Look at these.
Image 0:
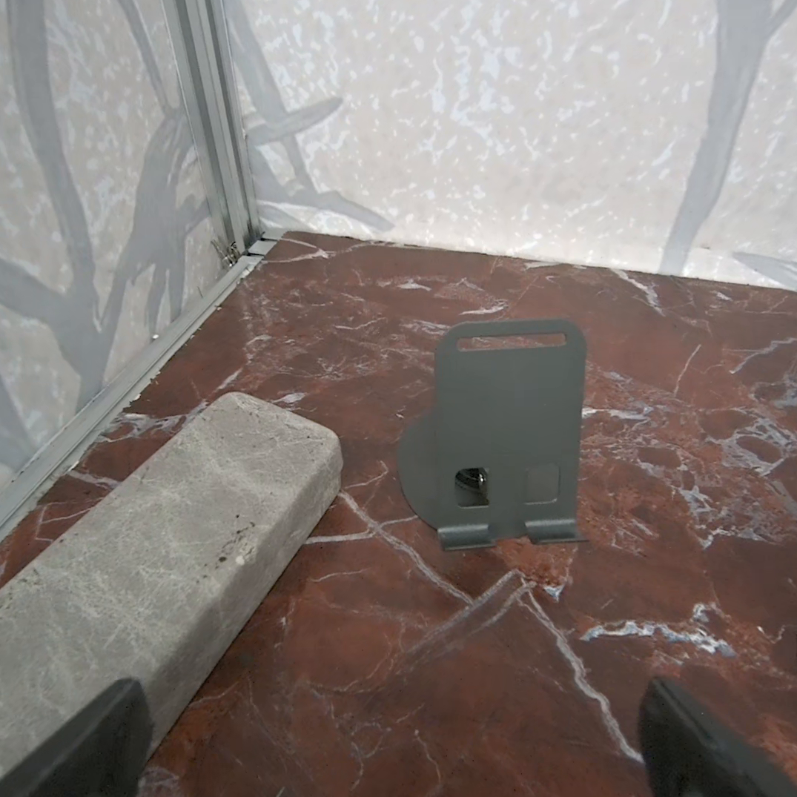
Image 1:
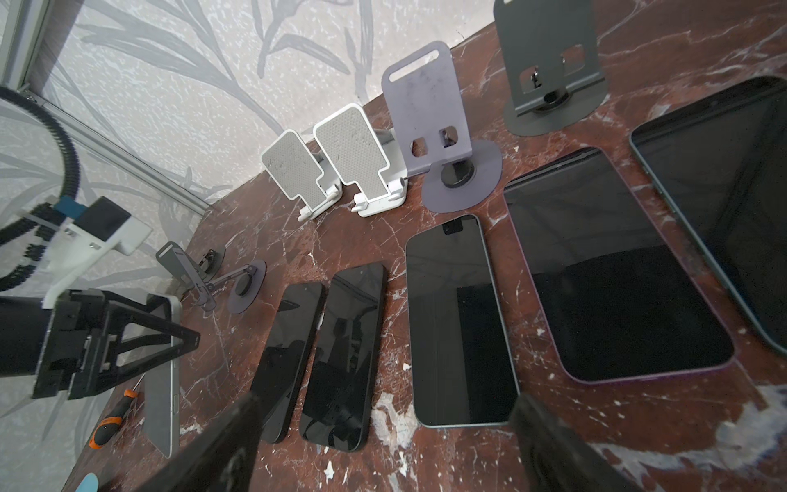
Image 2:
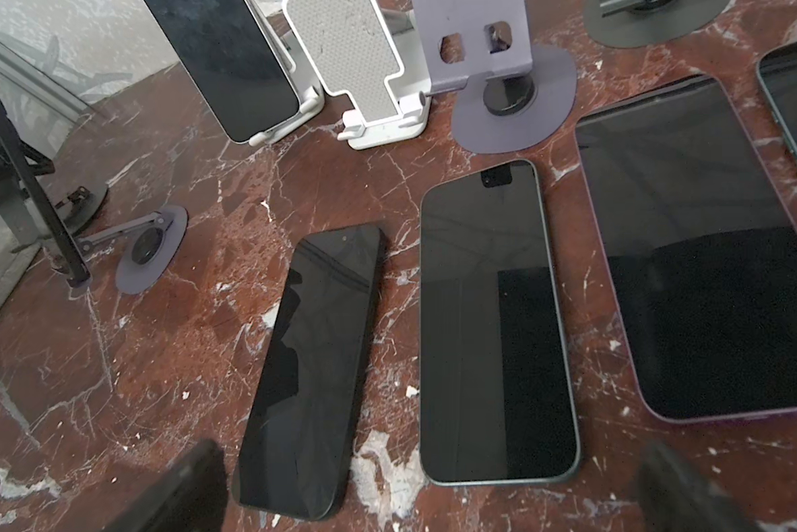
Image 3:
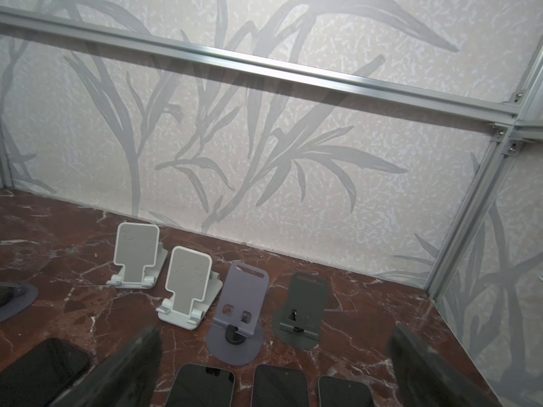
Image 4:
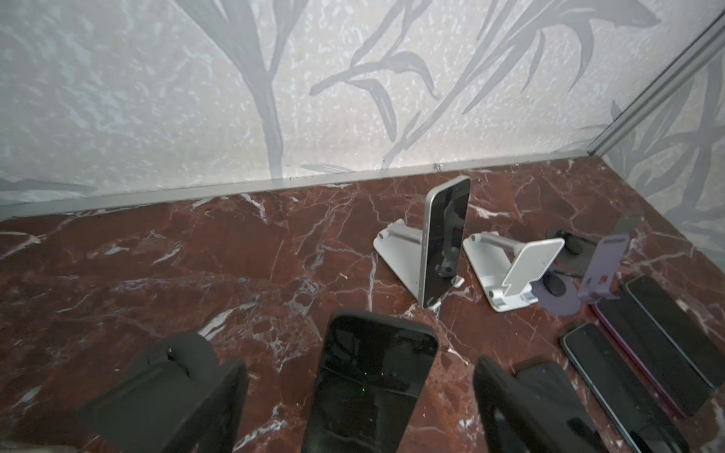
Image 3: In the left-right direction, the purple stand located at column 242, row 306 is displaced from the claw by 3.8 centimeters left.
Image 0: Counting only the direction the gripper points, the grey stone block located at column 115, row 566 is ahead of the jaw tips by 7.3 centimeters.
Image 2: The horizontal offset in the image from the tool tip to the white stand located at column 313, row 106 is 9.0 centimeters left.
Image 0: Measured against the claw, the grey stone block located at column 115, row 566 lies left.
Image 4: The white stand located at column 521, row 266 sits 30.2 centimeters from the gripper's fingertips.
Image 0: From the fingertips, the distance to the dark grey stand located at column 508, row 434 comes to 12.2 centimeters.
